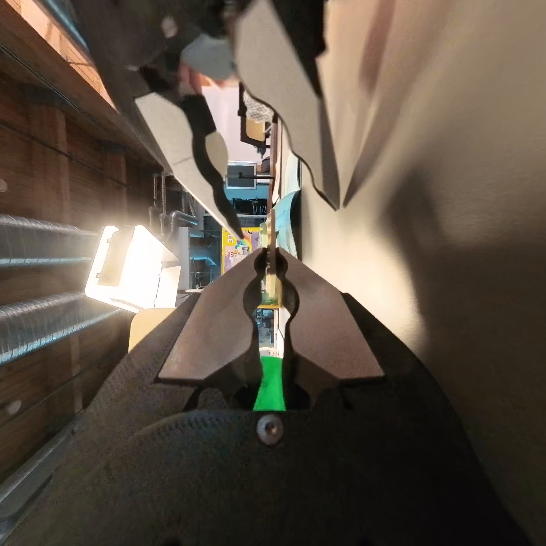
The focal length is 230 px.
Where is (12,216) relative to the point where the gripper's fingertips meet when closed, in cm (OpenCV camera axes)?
(-218.6, -45.5, 176.7)

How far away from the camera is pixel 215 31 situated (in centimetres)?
9.9

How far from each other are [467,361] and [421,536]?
41mm

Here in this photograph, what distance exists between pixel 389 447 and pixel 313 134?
0.13m

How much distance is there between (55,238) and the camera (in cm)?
232.1

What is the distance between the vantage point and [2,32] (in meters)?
1.92

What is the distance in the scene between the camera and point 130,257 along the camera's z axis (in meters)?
0.60

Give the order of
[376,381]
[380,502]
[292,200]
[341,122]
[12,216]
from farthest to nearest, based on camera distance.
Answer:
[12,216]
[292,200]
[341,122]
[376,381]
[380,502]

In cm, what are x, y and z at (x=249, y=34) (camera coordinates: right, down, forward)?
(-1.0, -10.0, 9.6)

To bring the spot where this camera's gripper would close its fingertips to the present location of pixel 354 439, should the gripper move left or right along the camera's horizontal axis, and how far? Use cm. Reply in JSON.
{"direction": "right", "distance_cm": 1.7}

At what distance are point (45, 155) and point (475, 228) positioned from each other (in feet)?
13.24

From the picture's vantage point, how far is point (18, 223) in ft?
6.43

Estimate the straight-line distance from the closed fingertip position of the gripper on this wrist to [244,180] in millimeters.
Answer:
2315

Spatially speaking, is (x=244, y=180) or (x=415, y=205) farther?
(x=244, y=180)

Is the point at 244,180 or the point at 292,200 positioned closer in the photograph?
the point at 292,200

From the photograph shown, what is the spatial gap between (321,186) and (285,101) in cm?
4.6

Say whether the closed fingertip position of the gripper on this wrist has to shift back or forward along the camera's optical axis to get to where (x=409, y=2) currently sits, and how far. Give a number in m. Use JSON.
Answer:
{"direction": "back", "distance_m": 0.065}

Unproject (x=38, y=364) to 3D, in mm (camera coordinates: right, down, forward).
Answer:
(-2755, 1071, 2691)

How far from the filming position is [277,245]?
42.3 cm

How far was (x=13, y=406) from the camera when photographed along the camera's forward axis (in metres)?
2.29

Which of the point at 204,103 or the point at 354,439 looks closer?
the point at 354,439

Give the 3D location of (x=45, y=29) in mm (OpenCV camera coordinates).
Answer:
(-2566, -2749, 2586)

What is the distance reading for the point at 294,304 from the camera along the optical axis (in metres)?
0.10

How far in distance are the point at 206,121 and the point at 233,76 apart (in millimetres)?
33

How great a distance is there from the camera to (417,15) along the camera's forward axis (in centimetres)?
8.2

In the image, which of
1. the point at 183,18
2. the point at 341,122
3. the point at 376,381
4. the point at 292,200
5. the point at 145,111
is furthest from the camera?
the point at 292,200

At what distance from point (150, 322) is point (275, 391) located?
0.42 meters
